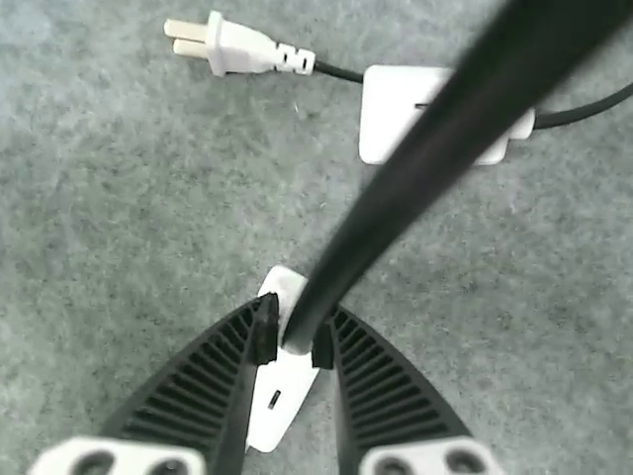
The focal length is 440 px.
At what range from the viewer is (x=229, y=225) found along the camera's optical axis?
0.560 feet

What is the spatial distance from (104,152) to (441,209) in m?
0.132

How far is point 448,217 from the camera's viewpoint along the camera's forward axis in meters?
0.165

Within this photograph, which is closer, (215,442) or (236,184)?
(215,442)

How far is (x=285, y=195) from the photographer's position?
170 millimetres

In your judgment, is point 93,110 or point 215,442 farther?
point 93,110

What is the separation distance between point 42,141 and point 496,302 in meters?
0.185

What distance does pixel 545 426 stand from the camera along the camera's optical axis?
0.160m

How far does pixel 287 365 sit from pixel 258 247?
45 millimetres

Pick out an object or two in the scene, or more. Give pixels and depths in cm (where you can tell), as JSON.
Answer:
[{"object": "plug", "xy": [238, 50], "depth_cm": 15.5}, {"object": "thick black cord", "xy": [425, 159]}, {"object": "white socket", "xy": [396, 113], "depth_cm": 14.4}]

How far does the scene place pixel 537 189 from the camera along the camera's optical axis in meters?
0.164

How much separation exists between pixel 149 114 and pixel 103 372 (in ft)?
0.331

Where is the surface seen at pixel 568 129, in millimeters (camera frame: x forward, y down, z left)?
(164, -40, -89)

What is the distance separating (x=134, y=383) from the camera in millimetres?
170

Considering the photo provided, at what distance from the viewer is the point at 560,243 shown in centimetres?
16.2

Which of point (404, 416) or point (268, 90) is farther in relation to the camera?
point (268, 90)

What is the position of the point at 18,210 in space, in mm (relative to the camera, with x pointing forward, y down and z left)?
(176, -11, 122)

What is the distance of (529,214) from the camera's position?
16.4 cm
